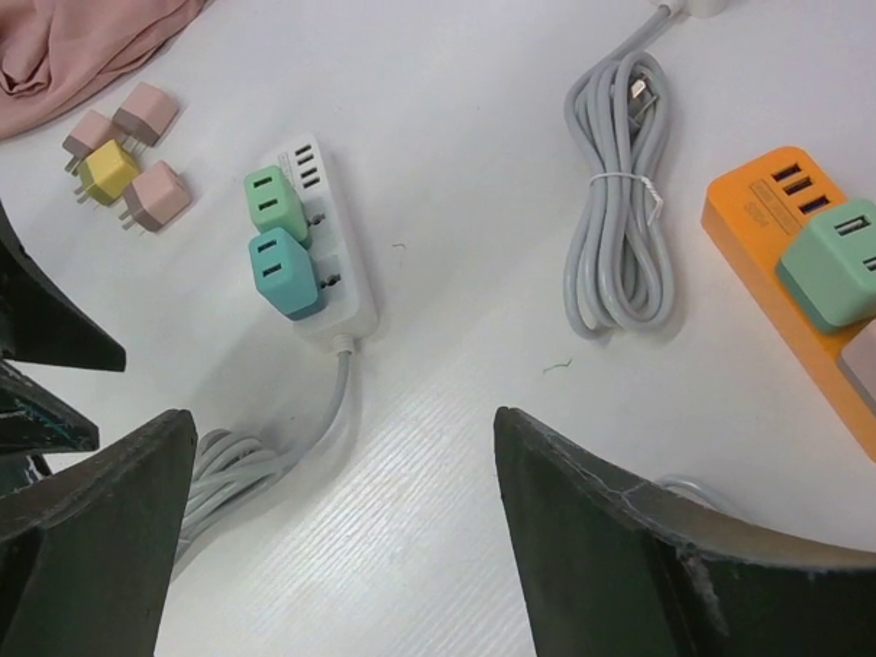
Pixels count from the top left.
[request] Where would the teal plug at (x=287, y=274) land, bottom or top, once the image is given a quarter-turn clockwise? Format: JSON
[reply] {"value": "top"}
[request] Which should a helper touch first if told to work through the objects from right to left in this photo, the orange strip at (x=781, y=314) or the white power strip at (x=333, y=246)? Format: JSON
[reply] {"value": "the orange strip"}
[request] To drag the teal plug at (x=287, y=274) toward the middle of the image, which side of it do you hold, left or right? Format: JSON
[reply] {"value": "right"}
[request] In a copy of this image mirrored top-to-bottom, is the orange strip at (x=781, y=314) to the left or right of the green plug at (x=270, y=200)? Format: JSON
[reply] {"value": "right"}
